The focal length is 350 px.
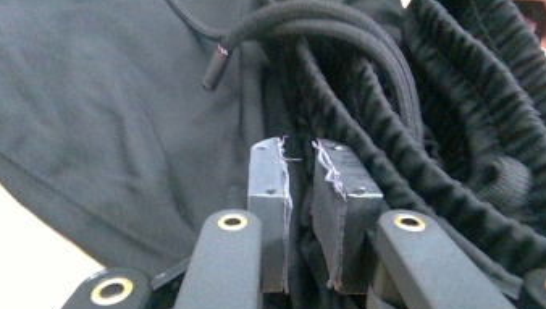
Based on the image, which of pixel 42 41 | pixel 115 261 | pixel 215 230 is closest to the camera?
pixel 215 230

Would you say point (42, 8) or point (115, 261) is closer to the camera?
point (115, 261)

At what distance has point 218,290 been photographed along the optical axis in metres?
0.056

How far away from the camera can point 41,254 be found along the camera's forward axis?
0.114 metres

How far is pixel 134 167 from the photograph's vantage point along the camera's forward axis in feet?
0.464

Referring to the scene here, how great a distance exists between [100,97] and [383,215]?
13.0 cm

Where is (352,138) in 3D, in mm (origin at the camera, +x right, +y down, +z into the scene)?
(25, -5, 111)

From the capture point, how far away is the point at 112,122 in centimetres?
14.7

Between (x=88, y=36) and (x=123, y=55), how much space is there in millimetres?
18

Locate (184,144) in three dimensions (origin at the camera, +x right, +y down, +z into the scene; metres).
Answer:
(-0.039, -0.004, 0.155)

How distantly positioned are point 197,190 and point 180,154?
0.76 inches

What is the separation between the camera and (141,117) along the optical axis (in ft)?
0.507

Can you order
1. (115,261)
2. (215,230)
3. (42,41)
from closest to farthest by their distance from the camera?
(215,230)
(115,261)
(42,41)

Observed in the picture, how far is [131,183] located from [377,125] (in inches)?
3.77

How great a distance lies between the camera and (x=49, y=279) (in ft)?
0.368

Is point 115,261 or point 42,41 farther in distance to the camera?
point 42,41

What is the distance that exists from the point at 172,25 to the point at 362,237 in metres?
0.158

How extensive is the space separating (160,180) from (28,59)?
3.12 inches

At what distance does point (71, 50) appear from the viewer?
157 millimetres

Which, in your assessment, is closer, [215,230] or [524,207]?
[215,230]

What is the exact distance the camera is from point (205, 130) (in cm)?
16.4

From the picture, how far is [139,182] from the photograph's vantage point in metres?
0.139

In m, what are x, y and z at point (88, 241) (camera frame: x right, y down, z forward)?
(-0.066, 0.031, 0.122)
